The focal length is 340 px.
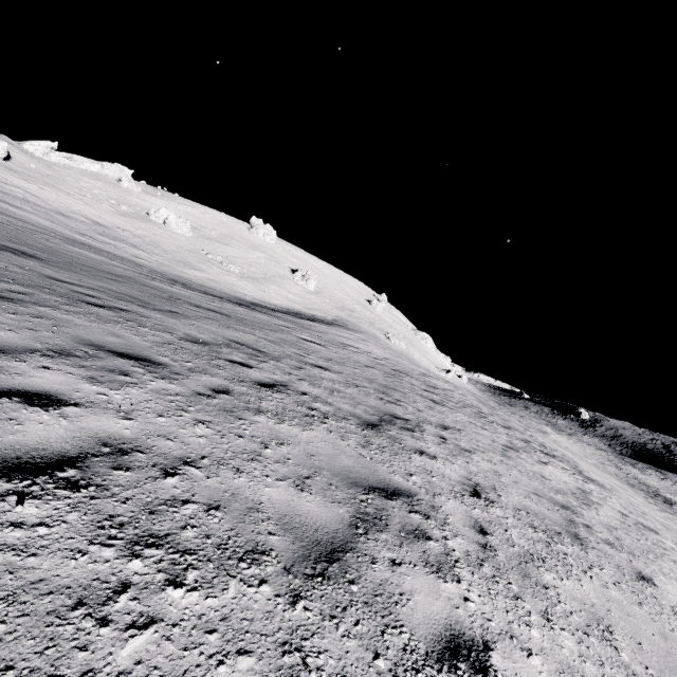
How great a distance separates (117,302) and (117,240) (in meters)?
34.7

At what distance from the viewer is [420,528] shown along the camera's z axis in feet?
12.4

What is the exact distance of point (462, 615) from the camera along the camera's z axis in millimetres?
2783

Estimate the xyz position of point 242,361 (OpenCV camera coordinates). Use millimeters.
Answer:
(-2102, 499, 7434)

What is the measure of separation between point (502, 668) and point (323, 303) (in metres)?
61.1

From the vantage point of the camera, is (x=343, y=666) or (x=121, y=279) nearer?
(x=343, y=666)

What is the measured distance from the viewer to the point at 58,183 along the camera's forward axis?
1838 inches

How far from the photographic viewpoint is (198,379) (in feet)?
17.3

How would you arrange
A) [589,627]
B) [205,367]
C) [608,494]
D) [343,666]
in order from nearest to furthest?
[343,666]
[589,627]
[205,367]
[608,494]

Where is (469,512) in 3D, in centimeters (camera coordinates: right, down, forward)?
(187, 249, 485)

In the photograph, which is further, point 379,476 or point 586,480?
point 586,480

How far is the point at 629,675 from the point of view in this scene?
122 inches

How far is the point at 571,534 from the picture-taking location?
6.12 meters

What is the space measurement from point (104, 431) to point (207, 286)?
3418 centimetres

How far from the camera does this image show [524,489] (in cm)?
754

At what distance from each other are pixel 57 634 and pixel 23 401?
2256 mm

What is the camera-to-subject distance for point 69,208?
38.4 metres

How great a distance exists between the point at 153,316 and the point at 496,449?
34.3ft

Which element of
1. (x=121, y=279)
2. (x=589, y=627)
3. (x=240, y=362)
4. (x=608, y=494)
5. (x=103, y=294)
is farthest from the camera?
(x=608, y=494)

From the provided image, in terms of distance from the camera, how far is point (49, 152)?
6091 centimetres

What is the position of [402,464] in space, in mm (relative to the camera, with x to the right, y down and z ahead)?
(1026, 2026, 5426)

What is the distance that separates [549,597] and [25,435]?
17.3ft

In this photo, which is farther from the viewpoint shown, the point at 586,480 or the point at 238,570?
the point at 586,480
